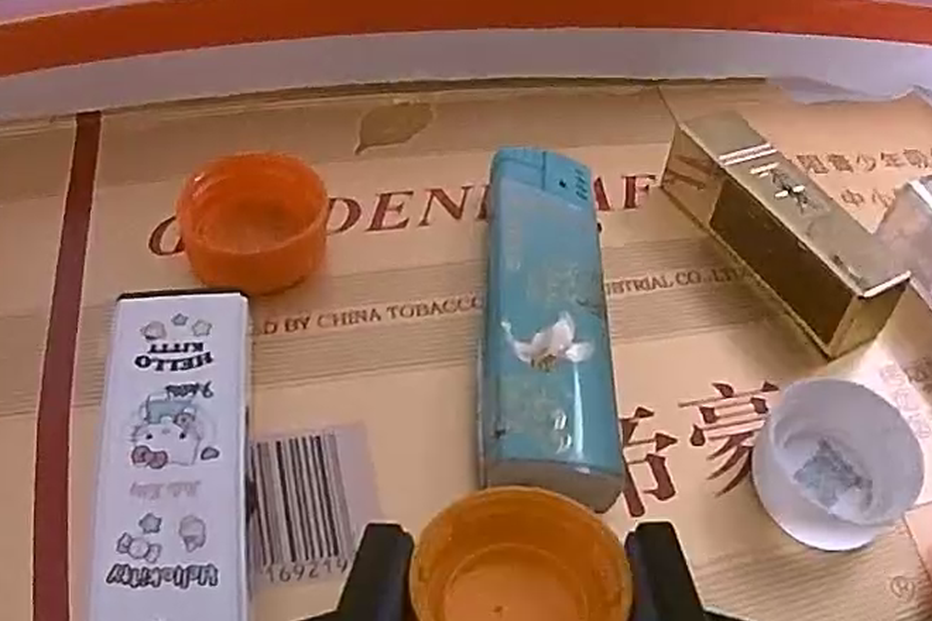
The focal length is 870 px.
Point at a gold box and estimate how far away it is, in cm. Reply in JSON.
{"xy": [797, 240], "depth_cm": 16.9}
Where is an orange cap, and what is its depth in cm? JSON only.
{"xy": [514, 577], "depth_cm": 12.1}
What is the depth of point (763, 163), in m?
0.18
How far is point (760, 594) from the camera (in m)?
0.14
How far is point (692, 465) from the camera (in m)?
0.15
